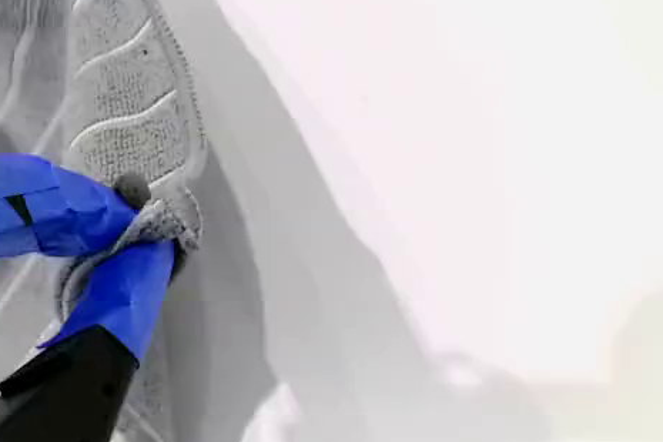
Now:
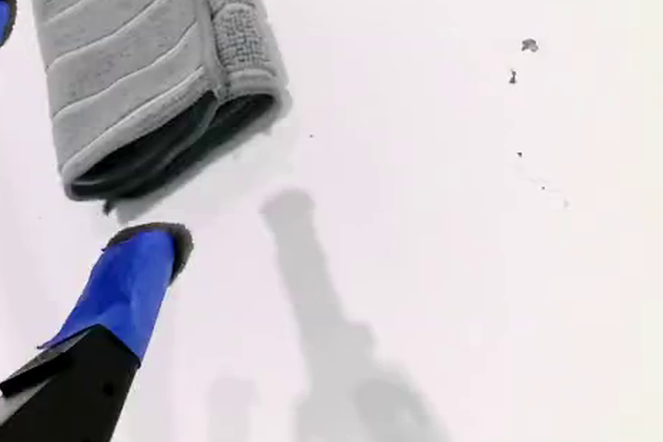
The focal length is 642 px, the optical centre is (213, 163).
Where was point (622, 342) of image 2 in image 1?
out of view
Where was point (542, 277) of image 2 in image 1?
out of view
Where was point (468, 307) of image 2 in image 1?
out of view
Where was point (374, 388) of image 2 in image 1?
out of view
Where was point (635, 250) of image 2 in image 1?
out of view
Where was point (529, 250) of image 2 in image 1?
out of view
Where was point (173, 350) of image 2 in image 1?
out of view
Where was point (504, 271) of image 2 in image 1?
out of view
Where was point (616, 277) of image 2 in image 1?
out of view
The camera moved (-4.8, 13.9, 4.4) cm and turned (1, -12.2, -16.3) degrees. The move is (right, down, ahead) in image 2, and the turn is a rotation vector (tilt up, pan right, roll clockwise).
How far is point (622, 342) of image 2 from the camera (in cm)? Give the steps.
In image 1: out of view, so can't triangulate
Depth: about 15.5 cm
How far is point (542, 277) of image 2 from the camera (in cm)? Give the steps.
In image 1: out of view, so can't triangulate
Depth: about 16.8 cm
